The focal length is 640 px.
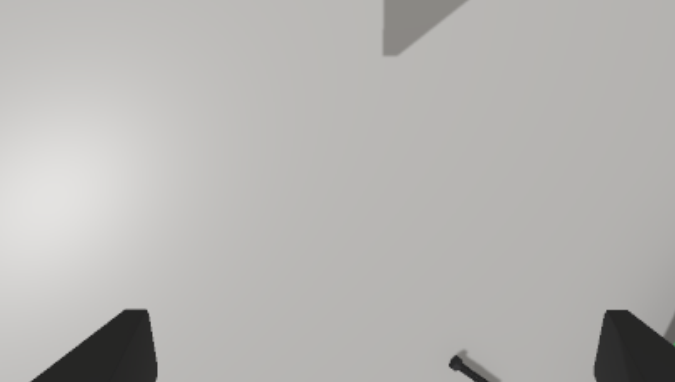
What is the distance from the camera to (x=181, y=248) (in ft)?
0.70

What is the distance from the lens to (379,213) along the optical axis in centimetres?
20.3

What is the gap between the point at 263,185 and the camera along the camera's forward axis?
0.20m

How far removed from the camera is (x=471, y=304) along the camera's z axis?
217 mm

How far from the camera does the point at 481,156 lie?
7.52 inches

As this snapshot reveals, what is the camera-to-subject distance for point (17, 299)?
0.23 metres

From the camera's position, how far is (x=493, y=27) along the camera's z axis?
0.565 feet

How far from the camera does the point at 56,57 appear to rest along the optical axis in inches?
7.30

